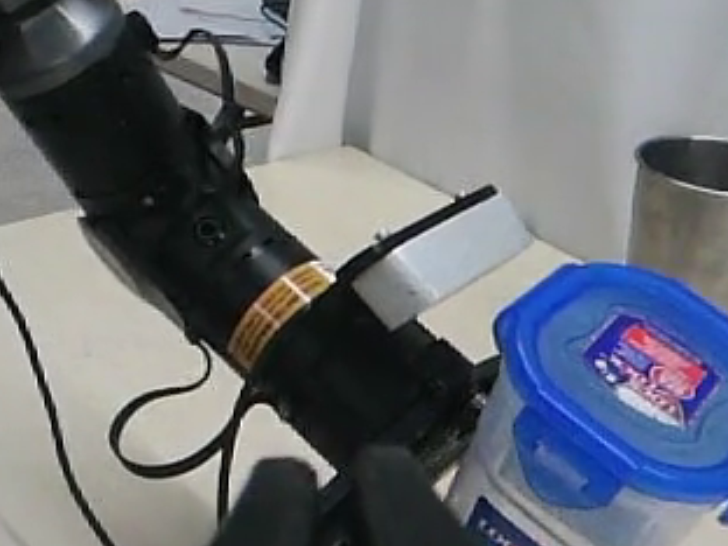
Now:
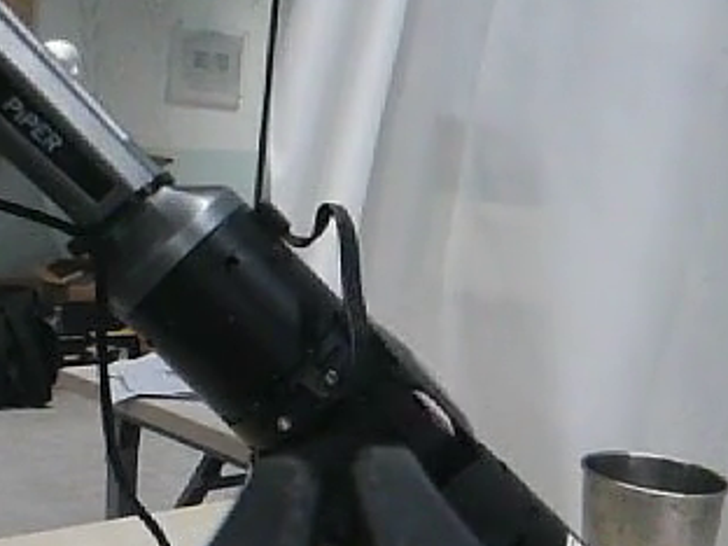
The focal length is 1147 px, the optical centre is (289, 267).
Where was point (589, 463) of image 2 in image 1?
[645, 154]
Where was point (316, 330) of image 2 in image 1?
moved
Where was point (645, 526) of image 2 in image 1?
[703, 227]
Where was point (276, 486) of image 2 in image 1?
on the gripper
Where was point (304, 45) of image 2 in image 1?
out of view
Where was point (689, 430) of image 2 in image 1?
out of view
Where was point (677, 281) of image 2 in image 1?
out of view
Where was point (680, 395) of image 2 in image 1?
out of view
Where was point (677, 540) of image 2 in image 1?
out of view
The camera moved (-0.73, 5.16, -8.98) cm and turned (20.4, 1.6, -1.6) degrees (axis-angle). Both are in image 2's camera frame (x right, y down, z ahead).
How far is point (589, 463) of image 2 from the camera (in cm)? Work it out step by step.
Match in image 1: (645, 154)
Lens distortion: small
Corrected for the turn = (645, 154) rotated by (-20.4, -1.6, 1.6) degrees = (617, 579)
Parallax in y = 579 - 463 = 116 px
Pixels from centre = 579 - 267 = 312 px
Depth = (focal length * move down - pixels from centre * move ahead) / parallax = (1147 * 5.16 - 312 * (-8.98)) / 116 = (5918.52 - (-2801.76)) / 116 = 8720.28 / 116 = 75.2 cm
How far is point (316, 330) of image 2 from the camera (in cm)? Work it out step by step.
Match in image 1: it moved, so can't triangulate
Depth: about 40.9 cm
